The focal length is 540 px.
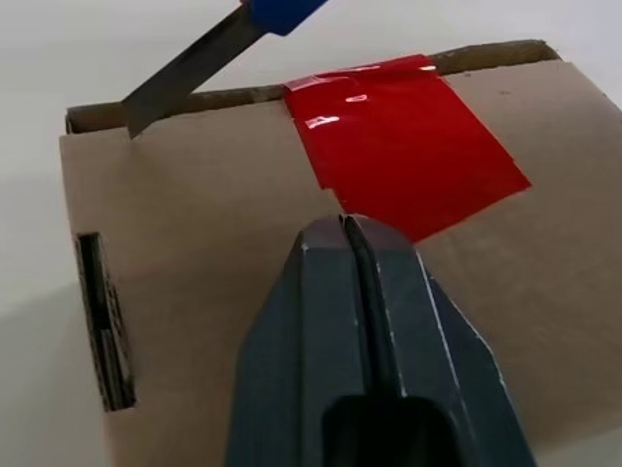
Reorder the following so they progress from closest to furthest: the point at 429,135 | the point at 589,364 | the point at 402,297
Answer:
1. the point at 402,297
2. the point at 589,364
3. the point at 429,135

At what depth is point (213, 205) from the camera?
0.387 ft

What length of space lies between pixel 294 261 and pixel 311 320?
0.043 feet

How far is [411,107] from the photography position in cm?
14.6

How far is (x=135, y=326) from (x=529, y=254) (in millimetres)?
81

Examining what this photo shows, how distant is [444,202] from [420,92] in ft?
0.14

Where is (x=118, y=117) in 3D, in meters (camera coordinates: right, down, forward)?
(-0.050, -0.030, 0.139)

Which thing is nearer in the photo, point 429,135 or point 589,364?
point 589,364

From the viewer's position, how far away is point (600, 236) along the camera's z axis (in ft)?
0.40

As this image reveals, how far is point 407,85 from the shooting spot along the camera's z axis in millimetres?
152

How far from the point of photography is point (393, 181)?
128 mm

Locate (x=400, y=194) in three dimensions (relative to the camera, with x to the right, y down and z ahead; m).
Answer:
(0.021, -0.009, 0.126)

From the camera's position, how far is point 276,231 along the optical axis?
11.4cm

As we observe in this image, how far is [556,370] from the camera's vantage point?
0.10 m

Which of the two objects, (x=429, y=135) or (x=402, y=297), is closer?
(x=402, y=297)

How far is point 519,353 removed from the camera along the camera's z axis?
10.2 centimetres

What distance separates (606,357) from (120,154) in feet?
0.36

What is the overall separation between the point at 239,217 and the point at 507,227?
0.06 m

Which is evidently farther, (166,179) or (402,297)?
(166,179)

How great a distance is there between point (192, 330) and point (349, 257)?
0.119ft

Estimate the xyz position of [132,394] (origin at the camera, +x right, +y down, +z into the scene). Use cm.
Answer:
(-2.9, 2.6, 8.8)

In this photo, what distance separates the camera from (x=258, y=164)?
127 mm

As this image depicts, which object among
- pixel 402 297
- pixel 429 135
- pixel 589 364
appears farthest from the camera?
pixel 429 135
